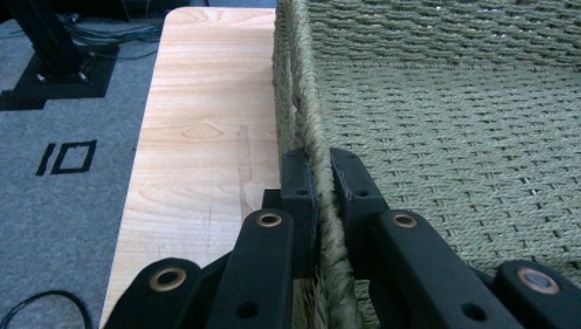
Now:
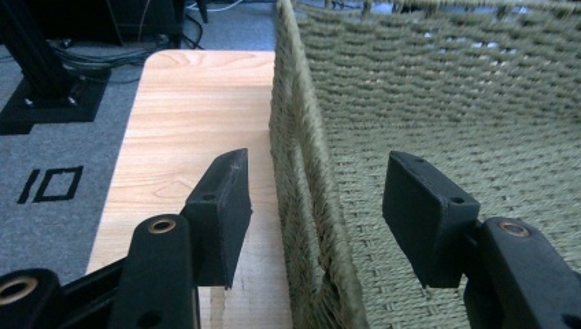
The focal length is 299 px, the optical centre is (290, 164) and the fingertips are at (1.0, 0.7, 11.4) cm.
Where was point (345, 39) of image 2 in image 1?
out of view
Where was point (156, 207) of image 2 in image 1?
[186, 146]
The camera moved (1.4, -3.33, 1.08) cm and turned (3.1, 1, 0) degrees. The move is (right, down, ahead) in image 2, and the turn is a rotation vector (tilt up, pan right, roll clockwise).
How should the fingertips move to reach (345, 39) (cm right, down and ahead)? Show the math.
Same point in image 1: out of view, so can't triangulate
Estimated depth ≈ 23.2 cm
Right of the camera = (x - centre x) * depth / focal length = (345 - 290) * 23.2 / 299 = 4.3 cm
Down from the camera = (y - centre y) * depth / focal length = (39 - 164) * 23.2 / 299 = -9.7 cm
From the fingertips = (right, down, depth) - fingertips = (4.3, -9.7, 23.2) - (1.0, 0.7, 11.4) = (3.3, -10.4, 11.8) cm
Would the fingertips close on that exact spot? no
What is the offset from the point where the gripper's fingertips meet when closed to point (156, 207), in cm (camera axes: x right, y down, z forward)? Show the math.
Same point in image 1: (186, 146)
Lens distortion: small
Without the rotation = (186, 146) rotated by (-3.1, -1, 0) degrees = (180, 162)
Shift in y = 162 - 207 = -45 px
Pixels from centre = 162 - 164 = -2 px
Depth = (focal length * move down - pixels from centre * move ahead) / shift = (299 * (-3.33) - (-2) * 1.08) / (-45) = (-995.67 - (-2.16)) / (-45) = -993.51 / (-45) = 22.1 cm
Right of the camera = (x - centre x) * depth / focal length = (156 - 290) * 22.1 / 299 = -9.9 cm
Down from the camera = (y - centre y) * depth / focal length = (207 - 164) * 22.1 / 299 = 3.2 cm
From the fingertips = (right, down, depth) - fingertips = (-9.9, 3.2, 22.1) - (1.0, 0.7, 11.4) = (-10.9, 2.5, 10.7) cm
Would the fingertips close on that exact spot? no
